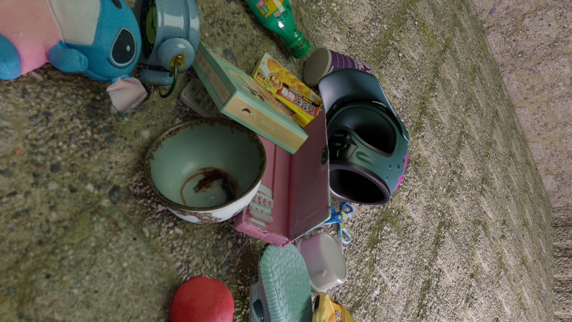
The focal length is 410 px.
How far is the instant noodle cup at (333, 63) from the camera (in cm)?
89.3
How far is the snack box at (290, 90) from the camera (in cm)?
79.2
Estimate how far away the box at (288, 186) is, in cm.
64.8
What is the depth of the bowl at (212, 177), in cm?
57.4
